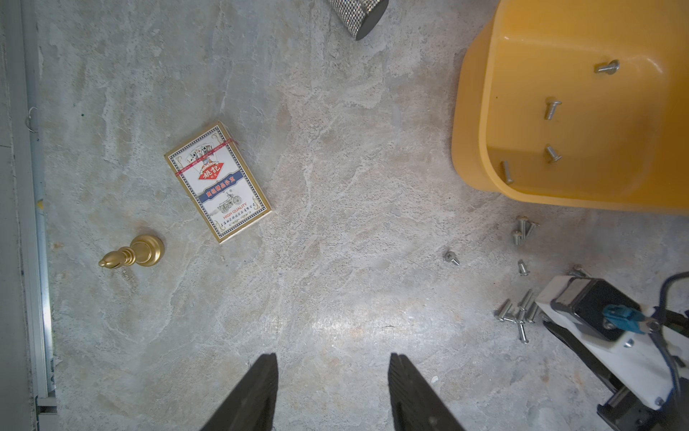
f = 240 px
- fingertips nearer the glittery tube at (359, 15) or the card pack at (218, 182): card pack
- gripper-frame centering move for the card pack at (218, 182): left: 10.6 cm and up: 2.1 cm
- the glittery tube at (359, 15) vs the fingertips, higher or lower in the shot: higher
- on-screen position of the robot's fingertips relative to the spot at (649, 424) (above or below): above
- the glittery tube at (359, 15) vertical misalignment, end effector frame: up: 14.1 cm
